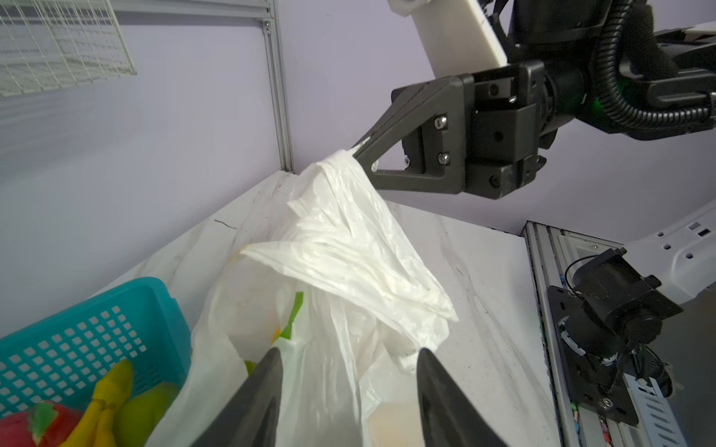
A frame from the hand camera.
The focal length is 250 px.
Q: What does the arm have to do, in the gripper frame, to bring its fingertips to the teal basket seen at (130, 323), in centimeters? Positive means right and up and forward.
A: -28.4, -17.1, 17.8
